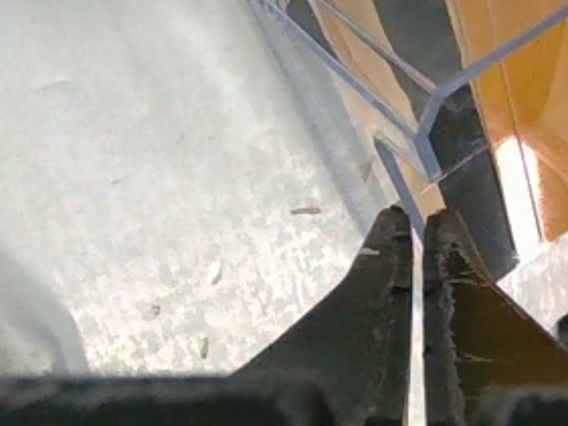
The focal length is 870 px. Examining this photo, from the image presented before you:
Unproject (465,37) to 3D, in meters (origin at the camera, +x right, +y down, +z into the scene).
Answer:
(0.032, -0.030, 0.146)

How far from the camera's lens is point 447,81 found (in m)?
0.141

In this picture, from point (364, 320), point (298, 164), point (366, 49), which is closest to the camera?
point (364, 320)

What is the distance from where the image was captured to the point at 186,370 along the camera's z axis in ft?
0.651

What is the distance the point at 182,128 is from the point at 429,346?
0.088 metres

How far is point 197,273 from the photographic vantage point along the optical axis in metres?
0.185

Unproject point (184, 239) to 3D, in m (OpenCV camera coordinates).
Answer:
(-0.019, 0.005, 0.179)

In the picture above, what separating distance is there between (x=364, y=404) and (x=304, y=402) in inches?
1.33

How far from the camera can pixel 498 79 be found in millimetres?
155

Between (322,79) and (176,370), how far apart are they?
0.071 metres

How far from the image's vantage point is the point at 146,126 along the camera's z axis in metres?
0.162

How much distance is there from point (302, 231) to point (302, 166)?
17mm

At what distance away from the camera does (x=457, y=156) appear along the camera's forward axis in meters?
0.159

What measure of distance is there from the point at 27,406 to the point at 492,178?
0.462ft

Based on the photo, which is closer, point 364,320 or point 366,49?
point 364,320

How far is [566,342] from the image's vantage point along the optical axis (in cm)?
13.2

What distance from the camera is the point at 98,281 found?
0.176 meters

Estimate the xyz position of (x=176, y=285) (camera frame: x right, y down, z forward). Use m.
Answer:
(-0.021, 0.014, 0.185)

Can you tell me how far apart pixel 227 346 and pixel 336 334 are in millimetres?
109

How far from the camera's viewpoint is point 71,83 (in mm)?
152

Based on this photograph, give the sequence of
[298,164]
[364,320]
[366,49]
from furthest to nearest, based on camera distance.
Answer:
1. [298,164]
2. [366,49]
3. [364,320]

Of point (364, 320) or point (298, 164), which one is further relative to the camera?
point (298, 164)
